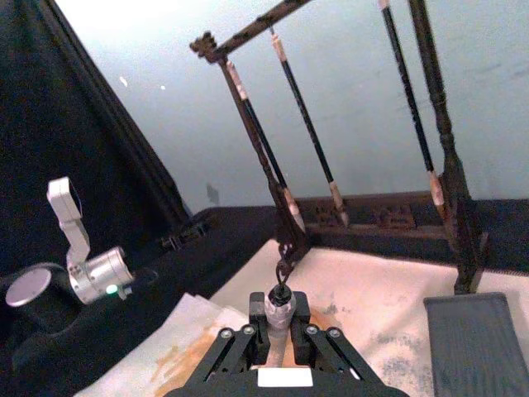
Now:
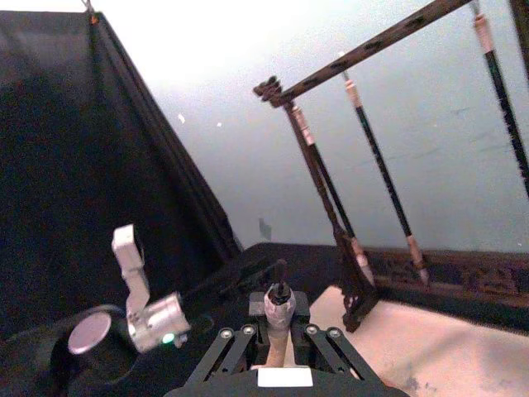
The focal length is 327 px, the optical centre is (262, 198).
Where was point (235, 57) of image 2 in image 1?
[175, 15]
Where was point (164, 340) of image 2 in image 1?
[108, 291]
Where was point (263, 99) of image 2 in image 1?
[199, 55]
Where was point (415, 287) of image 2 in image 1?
[338, 230]
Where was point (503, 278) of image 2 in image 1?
[404, 213]
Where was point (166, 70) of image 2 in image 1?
[102, 27]
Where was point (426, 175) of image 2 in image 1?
[353, 133]
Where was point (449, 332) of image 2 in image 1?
[365, 267]
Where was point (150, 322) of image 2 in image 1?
[92, 275]
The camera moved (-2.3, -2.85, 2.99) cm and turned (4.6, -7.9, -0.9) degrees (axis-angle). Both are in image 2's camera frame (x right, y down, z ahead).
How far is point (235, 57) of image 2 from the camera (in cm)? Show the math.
Match in image 1: (175, 15)
Lens distortion: small
Without the rotation = (175, 15) rotated by (-4.6, 7.9, 0.9) degrees = (227, 51)
Parallax in x = 227 - 235 = -8 px, too small to triangulate
Depth by eye ~ 69.3 cm
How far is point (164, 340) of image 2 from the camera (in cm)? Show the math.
Match in image 1: (108, 291)
Lens distortion: small
Without the rotation = (108, 291) rotated by (-4.6, 7.9, 0.9) degrees = (155, 312)
Parallax in y = 312 - 340 = -28 px
Pixels from centre = 312 - 198 = 114 px
Depth = (focal length * move down - pixels from centre * move ahead) / parallax = (327 * (-2.85) - 114 * 2.99) / (-28) = (-931.95 - 340.86) / (-28) = -1272.81 / (-28) = 45.5 cm
